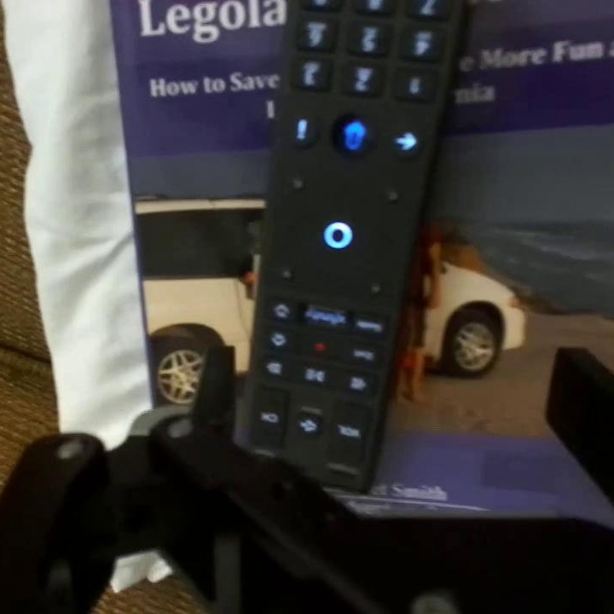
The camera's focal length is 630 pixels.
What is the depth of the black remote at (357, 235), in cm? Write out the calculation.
Actual size ~ 4.5 cm
Edge pixels: (265, 218), (420, 248)
Apparent size = sqrt((420 - 265)**2 + (248 - 218)**2) = 158 px
Depth = focal length * actual size / apparent size = 630 * 4.5 / 158 = 17.9 cm
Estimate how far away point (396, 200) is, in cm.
17.3
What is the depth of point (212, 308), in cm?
20.1
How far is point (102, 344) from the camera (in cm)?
21.8
